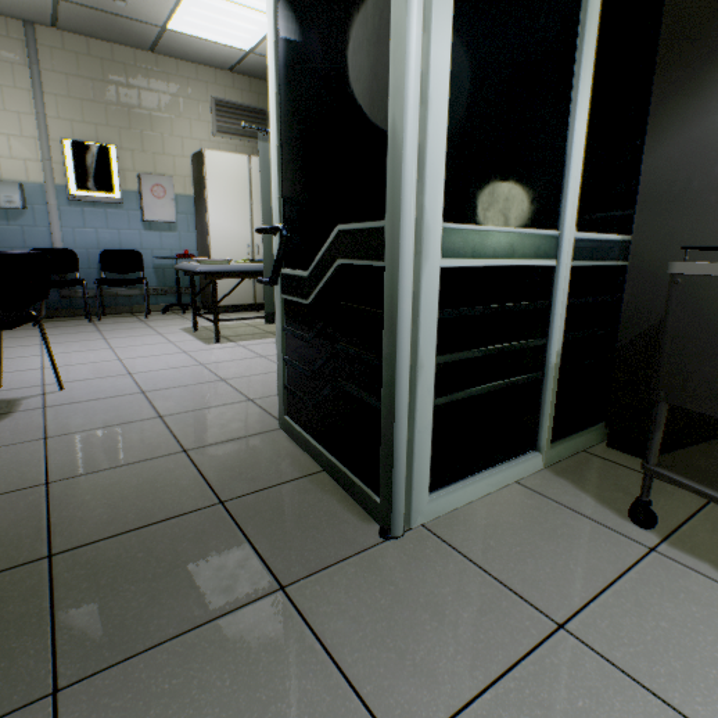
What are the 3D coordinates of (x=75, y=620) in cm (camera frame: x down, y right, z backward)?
(63, -68, -110)

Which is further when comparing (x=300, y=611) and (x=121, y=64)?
(x=121, y=64)

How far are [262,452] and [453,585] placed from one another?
1.06m

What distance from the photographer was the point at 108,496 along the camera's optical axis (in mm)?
1634

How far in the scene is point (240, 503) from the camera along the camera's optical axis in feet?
5.23

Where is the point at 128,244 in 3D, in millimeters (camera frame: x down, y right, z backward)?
(-1524, -3055, -5905)

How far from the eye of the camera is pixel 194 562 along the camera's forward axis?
1.30 meters

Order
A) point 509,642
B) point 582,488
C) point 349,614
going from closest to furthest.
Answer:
point 509,642, point 349,614, point 582,488

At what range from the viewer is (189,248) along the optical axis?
6345 millimetres

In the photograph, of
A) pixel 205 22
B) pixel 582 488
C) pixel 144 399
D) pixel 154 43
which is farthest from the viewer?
pixel 154 43

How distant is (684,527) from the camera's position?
147 cm

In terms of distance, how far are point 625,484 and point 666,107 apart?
4.87 ft

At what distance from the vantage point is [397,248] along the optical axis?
120 centimetres

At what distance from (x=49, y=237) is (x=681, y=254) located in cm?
633

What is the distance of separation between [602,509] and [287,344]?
1.43m

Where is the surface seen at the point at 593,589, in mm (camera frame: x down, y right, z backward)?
(622, 635, -1201)

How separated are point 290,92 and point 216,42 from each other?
472 centimetres

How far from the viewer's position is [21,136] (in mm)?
5080

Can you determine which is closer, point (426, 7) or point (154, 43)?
point (426, 7)

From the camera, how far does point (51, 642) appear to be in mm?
1042

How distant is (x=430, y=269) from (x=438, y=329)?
20cm

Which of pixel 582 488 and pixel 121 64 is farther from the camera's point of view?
pixel 121 64

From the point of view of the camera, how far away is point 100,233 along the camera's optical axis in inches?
225
